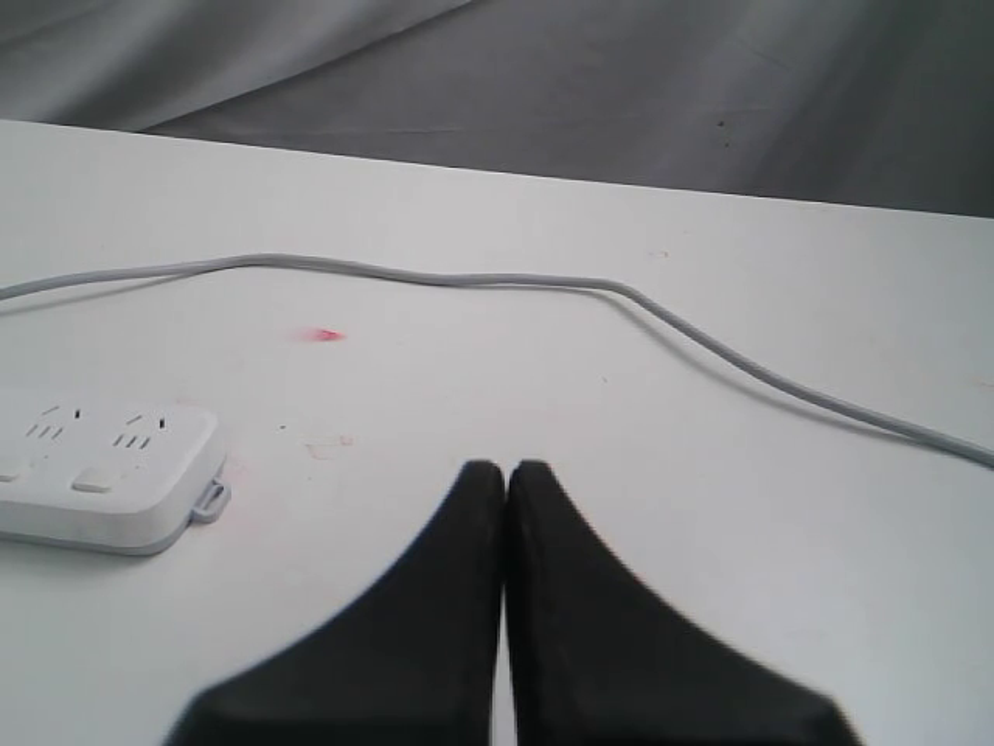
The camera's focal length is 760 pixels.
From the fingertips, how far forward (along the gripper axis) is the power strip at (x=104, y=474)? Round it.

Roughly 0.19 m

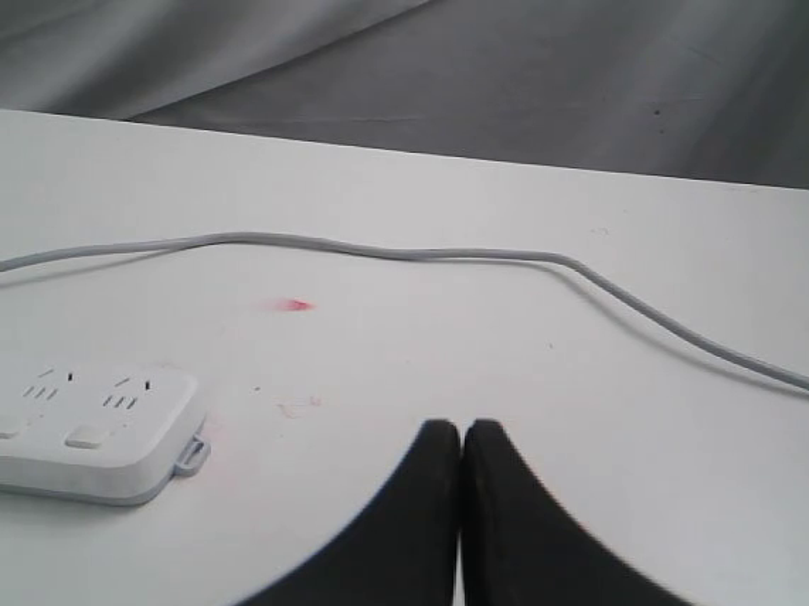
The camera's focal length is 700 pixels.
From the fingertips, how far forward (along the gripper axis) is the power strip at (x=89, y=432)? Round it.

Roughly 0.19 m

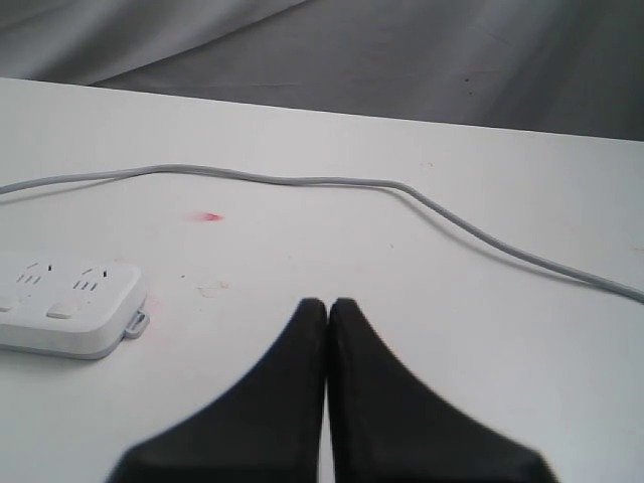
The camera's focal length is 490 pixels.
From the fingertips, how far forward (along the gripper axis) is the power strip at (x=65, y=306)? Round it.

Roughly 0.19 m

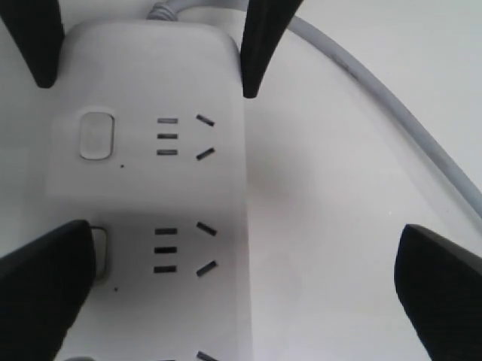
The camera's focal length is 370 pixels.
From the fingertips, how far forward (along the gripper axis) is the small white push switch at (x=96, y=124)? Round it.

Roughly 0.04 m

